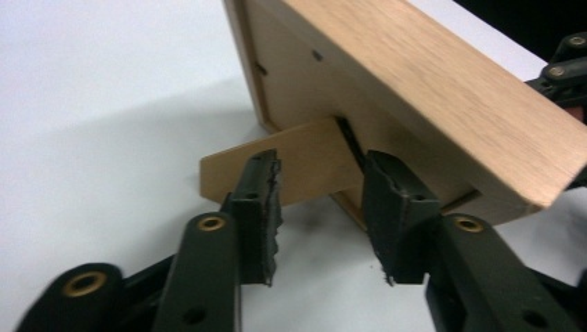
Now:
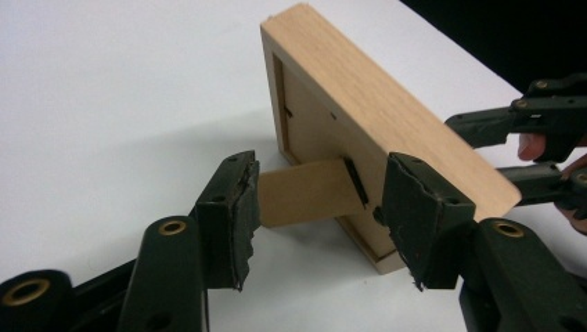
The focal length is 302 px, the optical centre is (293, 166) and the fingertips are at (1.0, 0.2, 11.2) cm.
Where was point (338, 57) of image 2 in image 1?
out of view
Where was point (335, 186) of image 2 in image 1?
[327, 154]
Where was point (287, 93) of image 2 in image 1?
[257, 45]
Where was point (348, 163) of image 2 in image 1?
[341, 123]
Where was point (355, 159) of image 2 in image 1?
[350, 116]
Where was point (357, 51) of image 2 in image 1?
out of view
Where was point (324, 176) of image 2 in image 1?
[312, 143]
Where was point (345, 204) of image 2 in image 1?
[341, 176]
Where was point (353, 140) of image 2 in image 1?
[347, 87]
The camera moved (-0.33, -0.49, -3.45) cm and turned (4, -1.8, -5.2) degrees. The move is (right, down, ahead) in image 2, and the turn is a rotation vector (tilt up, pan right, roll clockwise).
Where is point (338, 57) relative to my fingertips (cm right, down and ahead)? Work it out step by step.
Same point in image 1: out of view, so can't triangulate
Estimated depth: about 12.9 cm
Right of the camera = (x - centre x) * depth / focal length = (338 - 293) * 12.9 / 302 = 1.9 cm
Down from the camera = (y - centre y) * depth / focal length = (57 - 166) * 12.9 / 302 = -4.7 cm
Offset = (right, down, depth) - fingertips = (1.9, -4.7, 12.9) - (1.0, 0.2, 11.2) = (0.9, -4.9, 1.7) cm
Between the fingers? no
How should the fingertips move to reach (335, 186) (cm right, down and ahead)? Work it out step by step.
Same point in image 1: (327, 154)
Lens distortion: small
Corrected for the turn = (327, 154) rotated by (-4, 1.8, 5.2) degrees = (337, 179)
Parallax in y = 179 - 186 = -7 px, too small to triangulate
Estimated depth: about 15.7 cm
Right of the camera = (x - centre x) * depth / focal length = (335 - 293) * 15.7 / 302 = 2.2 cm
Down from the camera = (y - centre y) * depth / focal length = (186 - 166) * 15.7 / 302 = 1.0 cm
Offset = (right, down, depth) - fingertips = (2.2, 1.0, 15.7) - (1.0, 0.2, 11.2) = (1.2, 0.8, 4.5) cm
Between the fingers? no
